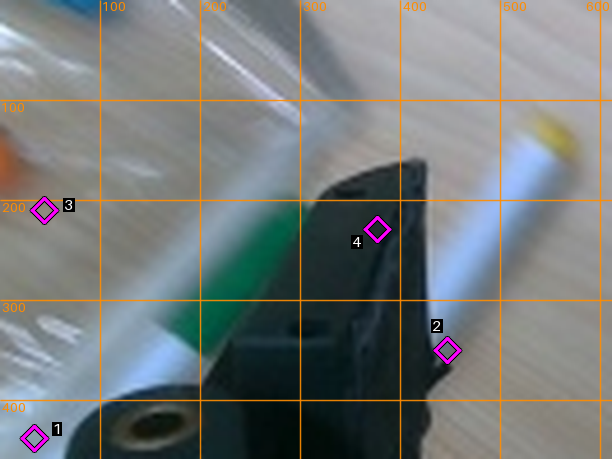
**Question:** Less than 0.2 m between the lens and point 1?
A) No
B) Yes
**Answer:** A

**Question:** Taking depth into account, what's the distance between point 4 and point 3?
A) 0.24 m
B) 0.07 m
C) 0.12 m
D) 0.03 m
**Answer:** A

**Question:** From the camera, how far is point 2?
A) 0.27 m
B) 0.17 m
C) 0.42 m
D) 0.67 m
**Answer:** A

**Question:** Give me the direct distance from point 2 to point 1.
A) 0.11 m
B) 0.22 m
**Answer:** A

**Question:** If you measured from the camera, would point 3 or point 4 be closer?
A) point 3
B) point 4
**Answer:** B

